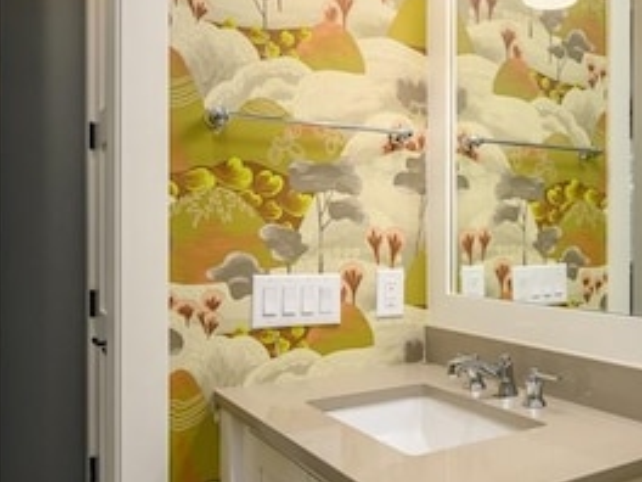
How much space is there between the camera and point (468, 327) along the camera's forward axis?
1.73 m

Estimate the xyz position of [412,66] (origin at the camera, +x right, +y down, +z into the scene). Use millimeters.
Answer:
(260, -479, 1887)

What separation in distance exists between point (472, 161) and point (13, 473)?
7.13 feet

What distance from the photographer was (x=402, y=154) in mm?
1882

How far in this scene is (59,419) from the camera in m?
3.00

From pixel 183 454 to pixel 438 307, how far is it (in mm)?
694

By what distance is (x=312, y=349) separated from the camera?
1.80 meters

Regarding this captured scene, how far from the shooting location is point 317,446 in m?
1.24

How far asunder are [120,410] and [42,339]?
145cm

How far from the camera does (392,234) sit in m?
1.87

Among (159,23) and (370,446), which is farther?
(159,23)

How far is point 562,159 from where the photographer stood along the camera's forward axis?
4.86ft

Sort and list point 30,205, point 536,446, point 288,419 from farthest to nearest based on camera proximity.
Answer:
point 30,205
point 288,419
point 536,446

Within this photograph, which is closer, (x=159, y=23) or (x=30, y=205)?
(x=159, y=23)

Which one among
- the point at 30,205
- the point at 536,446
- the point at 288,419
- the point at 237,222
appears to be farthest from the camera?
the point at 30,205

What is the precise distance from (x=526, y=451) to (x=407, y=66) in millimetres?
1134

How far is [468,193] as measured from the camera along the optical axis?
176 centimetres

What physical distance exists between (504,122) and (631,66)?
0.42 metres

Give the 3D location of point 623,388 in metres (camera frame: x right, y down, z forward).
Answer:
(0.59, 0.29, 1.25)

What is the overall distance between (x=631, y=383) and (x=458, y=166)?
2.50 feet

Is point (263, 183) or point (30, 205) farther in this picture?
point (30, 205)

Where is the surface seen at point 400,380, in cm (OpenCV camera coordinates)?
(20, 34, 168)

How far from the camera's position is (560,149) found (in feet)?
4.88
